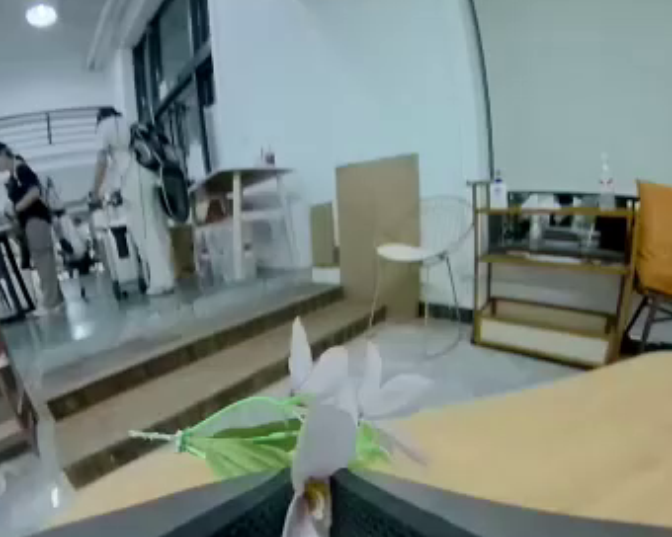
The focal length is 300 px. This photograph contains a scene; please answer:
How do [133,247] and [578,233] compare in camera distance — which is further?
[133,247]

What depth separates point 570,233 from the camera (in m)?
1.47

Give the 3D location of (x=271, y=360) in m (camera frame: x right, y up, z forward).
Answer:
(-0.283, -0.401, 1.249)

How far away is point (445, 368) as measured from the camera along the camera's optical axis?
1.24m

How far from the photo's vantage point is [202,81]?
341.7 cm

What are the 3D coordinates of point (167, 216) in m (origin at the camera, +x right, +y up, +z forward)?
(-1.260, 0.431, 2.086)

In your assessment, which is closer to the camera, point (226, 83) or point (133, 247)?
point (133, 247)

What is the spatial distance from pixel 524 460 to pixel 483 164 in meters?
1.71

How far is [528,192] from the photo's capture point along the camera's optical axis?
1556 millimetres

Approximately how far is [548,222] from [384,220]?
0.97 metres

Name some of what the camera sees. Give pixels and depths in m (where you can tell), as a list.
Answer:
- table (635, 433)
- shelf (554, 285): 1.397 m
- flower (331, 395)

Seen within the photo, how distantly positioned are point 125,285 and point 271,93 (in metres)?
1.94

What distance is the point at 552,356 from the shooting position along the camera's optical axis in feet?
3.80

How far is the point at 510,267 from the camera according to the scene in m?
1.53

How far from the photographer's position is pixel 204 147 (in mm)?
3624

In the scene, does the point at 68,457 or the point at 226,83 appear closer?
the point at 68,457

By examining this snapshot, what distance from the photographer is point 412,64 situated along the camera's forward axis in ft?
5.34

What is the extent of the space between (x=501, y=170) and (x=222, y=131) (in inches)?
101.12
